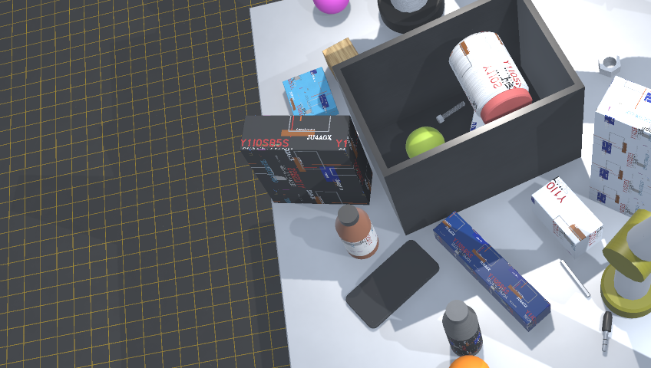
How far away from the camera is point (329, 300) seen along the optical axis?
4.994 ft

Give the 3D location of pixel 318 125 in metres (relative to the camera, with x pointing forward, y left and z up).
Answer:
(1.424, 0.011, 0.085)

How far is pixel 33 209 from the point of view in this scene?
2495 mm

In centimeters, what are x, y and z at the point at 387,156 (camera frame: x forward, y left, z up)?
(160.1, -10.1, 4.6)

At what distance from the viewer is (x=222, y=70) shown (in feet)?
8.37

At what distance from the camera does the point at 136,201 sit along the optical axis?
244.1 centimetres

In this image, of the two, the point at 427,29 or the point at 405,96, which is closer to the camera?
the point at 427,29

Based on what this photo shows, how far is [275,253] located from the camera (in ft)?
7.56

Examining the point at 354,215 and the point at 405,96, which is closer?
the point at 354,215

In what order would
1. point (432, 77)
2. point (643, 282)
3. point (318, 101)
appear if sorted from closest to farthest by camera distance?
1. point (643, 282)
2. point (432, 77)
3. point (318, 101)

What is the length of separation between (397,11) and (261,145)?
0.41 meters

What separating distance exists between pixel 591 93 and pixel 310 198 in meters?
0.48

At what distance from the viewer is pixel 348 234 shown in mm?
1458

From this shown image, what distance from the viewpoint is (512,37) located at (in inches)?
60.40

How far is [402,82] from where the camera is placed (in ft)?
5.00

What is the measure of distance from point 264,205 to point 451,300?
95.0 centimetres

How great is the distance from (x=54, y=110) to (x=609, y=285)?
5.526 feet

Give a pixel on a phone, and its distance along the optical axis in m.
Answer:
(392,284), 1.503 m
